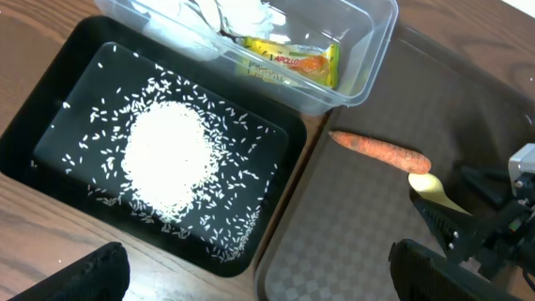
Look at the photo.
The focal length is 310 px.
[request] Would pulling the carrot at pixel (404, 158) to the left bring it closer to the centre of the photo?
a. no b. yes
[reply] b.
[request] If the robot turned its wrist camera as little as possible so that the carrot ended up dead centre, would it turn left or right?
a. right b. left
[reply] a.
